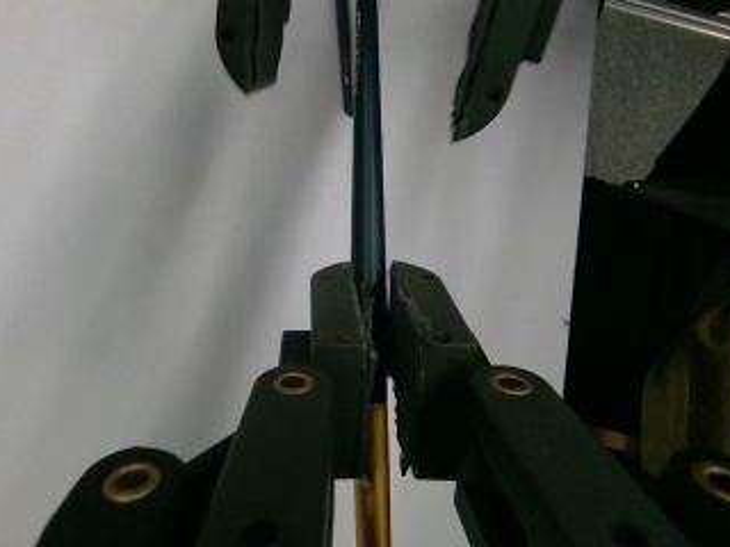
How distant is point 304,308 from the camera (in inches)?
8.18

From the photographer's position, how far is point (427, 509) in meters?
0.189

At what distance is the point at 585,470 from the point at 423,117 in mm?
218

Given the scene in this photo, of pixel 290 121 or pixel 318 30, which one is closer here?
pixel 290 121

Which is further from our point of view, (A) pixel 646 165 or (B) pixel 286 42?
(A) pixel 646 165

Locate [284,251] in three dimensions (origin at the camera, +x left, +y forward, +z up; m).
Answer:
(0.036, 0.215, 0.009)

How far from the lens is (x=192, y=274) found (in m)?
0.206

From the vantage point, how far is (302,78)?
0.247 meters

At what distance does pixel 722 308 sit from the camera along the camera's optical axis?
0.313 m

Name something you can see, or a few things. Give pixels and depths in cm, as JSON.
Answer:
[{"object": "dark blue pencil", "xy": [368, 147], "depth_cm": 9.7}]

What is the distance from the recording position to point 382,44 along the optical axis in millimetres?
260

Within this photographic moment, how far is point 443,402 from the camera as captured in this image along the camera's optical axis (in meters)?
0.076

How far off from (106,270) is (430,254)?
0.461 feet

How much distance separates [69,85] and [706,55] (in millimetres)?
1414

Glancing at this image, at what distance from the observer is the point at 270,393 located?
2.58 inches

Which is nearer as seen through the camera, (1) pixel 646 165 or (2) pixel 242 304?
(2) pixel 242 304

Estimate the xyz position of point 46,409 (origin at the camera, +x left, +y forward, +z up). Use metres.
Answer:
(0.122, 0.181, -0.052)

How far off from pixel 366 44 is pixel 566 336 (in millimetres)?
165
